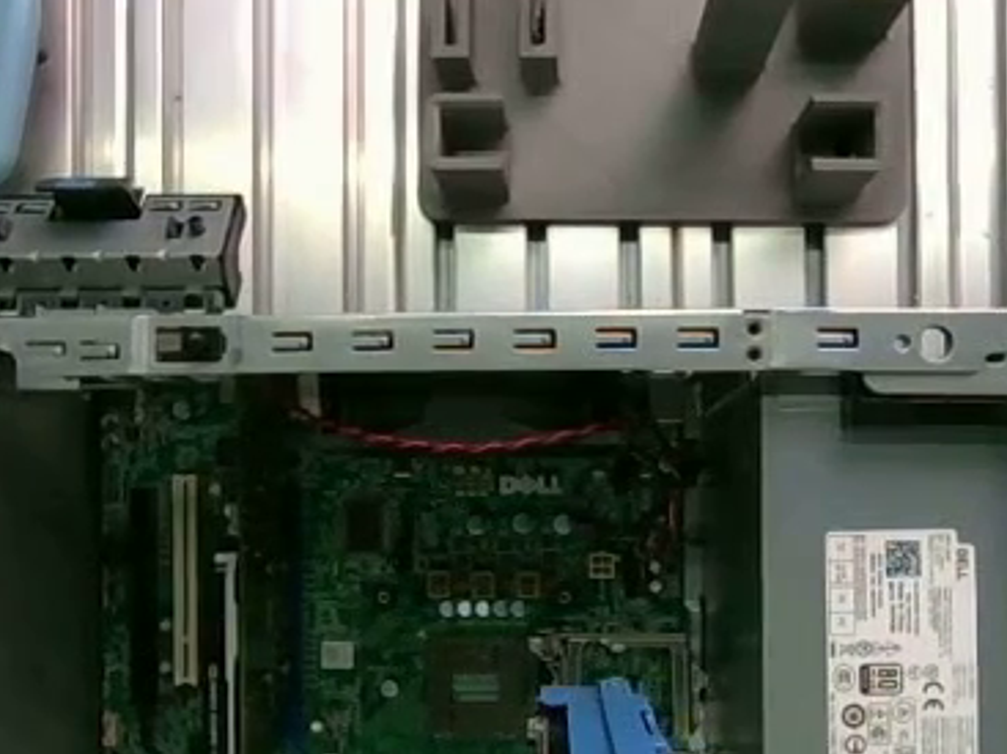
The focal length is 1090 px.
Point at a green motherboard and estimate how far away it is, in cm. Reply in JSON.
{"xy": [341, 612], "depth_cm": 45.0}
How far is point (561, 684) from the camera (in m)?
0.442
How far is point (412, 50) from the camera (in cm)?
46.3
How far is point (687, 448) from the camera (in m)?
0.448
